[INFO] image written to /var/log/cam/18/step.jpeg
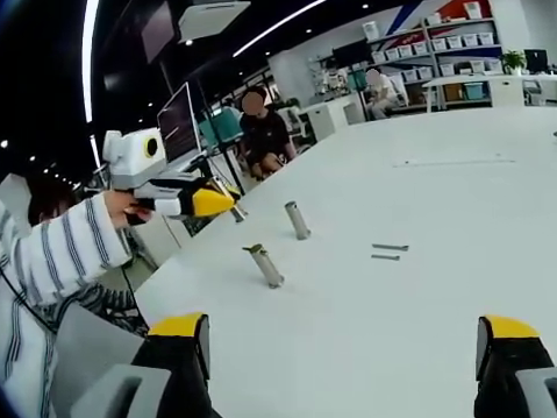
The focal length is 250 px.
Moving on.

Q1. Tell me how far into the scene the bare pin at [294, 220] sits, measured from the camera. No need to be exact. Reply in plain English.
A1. Somewhere near 40 centimeters.

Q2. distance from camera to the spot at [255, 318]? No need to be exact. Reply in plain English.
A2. I'd say 29 centimeters.

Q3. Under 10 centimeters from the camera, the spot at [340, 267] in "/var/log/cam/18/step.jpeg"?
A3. No

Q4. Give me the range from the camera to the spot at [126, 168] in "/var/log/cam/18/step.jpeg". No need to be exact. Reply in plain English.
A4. Roughly 25 centimeters from the viewpoint.

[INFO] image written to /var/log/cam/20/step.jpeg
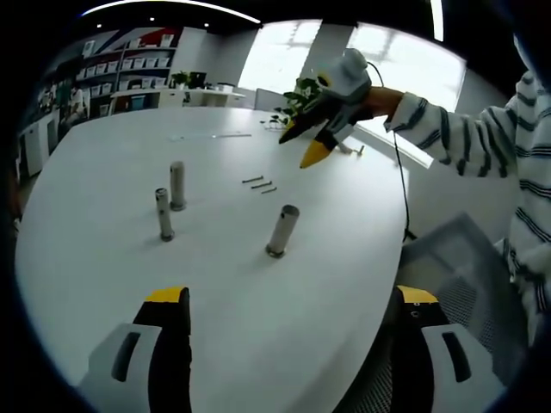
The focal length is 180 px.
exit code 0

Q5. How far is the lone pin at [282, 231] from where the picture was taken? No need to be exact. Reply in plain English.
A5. Close to 19 centimeters.

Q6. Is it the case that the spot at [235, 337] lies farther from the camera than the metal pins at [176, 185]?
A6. No

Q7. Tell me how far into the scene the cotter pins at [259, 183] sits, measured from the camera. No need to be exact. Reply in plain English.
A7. Its depth is about 34 centimeters.

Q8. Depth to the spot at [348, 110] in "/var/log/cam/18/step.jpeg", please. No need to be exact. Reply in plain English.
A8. The spot at [348, 110] in "/var/log/cam/18/step.jpeg" sits about 371 centimeters away.

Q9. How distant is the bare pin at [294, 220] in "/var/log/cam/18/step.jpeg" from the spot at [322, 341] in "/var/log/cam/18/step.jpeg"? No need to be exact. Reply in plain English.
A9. Somewhere around 21 centimeters.

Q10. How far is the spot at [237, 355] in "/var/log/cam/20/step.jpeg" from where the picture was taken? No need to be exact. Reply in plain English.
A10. That's 11 centimeters.

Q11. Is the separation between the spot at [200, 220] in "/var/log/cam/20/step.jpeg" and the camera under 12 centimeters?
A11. No

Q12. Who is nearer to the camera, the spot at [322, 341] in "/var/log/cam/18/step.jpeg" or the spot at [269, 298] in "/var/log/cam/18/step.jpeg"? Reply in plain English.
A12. I'd say the spot at [322, 341] in "/var/log/cam/18/step.jpeg".

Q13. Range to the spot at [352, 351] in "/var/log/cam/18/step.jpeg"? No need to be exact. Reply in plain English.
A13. Approximately 20 centimeters.

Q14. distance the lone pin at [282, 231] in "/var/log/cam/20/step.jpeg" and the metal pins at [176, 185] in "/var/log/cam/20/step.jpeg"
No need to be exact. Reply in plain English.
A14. About 14 centimeters apart.

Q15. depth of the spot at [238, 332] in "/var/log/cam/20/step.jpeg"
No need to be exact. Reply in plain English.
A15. I'd estimate 13 centimeters.

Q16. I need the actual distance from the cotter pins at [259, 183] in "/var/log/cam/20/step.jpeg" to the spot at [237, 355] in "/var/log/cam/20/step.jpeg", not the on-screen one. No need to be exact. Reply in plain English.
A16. It's about 29 centimeters.

